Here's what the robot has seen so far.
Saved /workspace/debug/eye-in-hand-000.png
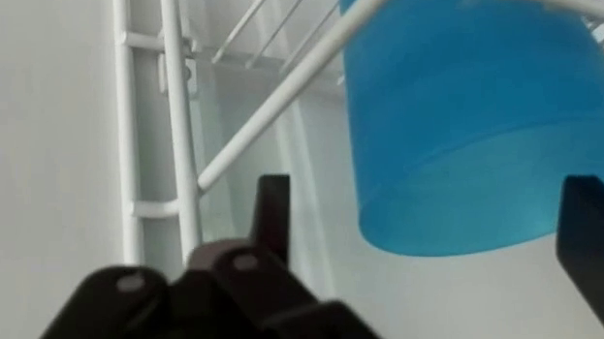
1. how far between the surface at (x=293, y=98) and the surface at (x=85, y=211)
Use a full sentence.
The estimated distance from the surface at (x=85, y=211) to the surface at (x=293, y=98) is 7.9 centimeters.
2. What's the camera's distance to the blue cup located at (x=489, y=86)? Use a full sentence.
The range from the camera to the blue cup located at (x=489, y=86) is 15.9 centimeters.
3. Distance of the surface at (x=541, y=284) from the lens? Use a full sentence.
The surface at (x=541, y=284) lies at roughly 29.0 centimeters from the camera.
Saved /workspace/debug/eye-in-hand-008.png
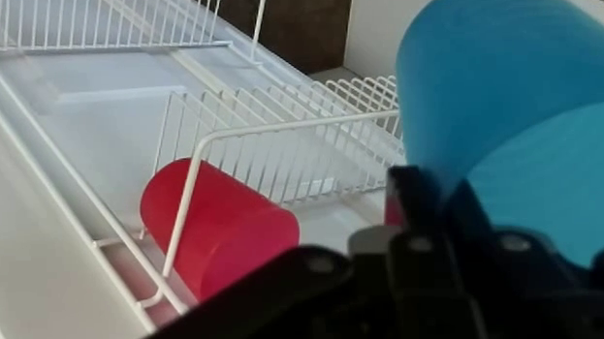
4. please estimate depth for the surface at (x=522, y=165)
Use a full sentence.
In this image, the depth of the surface at (x=522, y=165) is roughly 15.0 centimeters.
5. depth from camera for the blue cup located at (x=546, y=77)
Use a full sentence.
The z-distance from the camera to the blue cup located at (x=546, y=77) is 15.0 centimeters.
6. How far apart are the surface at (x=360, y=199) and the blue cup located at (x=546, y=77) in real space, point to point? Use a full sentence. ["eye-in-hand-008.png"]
The distance separating the surface at (x=360, y=199) and the blue cup located at (x=546, y=77) is roughly 46.9 centimeters.
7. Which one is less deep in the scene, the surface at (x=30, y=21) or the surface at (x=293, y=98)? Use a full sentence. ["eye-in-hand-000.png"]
Checking the surface at (x=30, y=21) against the surface at (x=293, y=98), the one with less depth is the surface at (x=293, y=98).
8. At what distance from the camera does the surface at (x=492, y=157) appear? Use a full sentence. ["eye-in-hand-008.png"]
The z-distance from the camera to the surface at (x=492, y=157) is 14.6 centimeters.
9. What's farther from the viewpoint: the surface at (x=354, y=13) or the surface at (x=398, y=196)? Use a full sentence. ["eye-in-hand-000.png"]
For the surface at (x=354, y=13) versus the surface at (x=398, y=196), the deeper object is the surface at (x=398, y=196).
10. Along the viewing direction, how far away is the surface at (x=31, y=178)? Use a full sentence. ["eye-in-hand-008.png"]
Seen from the camera, the surface at (x=31, y=178) lies at a depth of 52.1 centimeters.
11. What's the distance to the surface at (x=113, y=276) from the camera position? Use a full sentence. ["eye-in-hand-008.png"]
Measured from the camera, the surface at (x=113, y=276) is 44.3 centimeters away.
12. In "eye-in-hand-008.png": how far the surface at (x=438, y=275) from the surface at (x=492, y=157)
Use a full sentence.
The actual distance between the surface at (x=438, y=275) and the surface at (x=492, y=157) is close to 3.9 centimeters.
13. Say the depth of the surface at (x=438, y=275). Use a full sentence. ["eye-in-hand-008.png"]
The distance between the lens and the surface at (x=438, y=275) is 11.7 centimeters.
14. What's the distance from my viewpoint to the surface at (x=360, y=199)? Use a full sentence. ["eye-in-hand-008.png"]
The camera depth at the surface at (x=360, y=199) is 61.7 centimeters.
